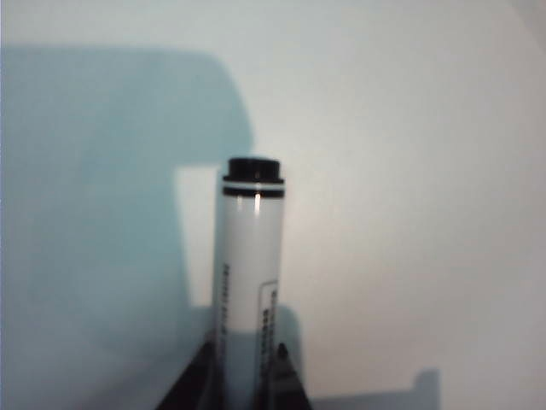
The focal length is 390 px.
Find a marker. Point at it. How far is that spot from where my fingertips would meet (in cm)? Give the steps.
Where the fingertips would meet: pixel (242, 361), depth ≈ 9.5 cm
Marker: pixel (252, 190), depth ≈ 8.5 cm
Ahead = object depth - fingertip depth = 8.5 - 9.5 = -1.0 cm
Right of the fingertips ≈ 0.3 cm
Down from the fingertips ≈ -4.1 cm
Straight-line distance = √(ahead² + right² + down²) = √((-1.0)² + 0.3² + (-4.1)²) = 4.2 cm
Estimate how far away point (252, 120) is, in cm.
9.8
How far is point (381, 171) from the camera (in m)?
0.105
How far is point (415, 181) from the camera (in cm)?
10.6
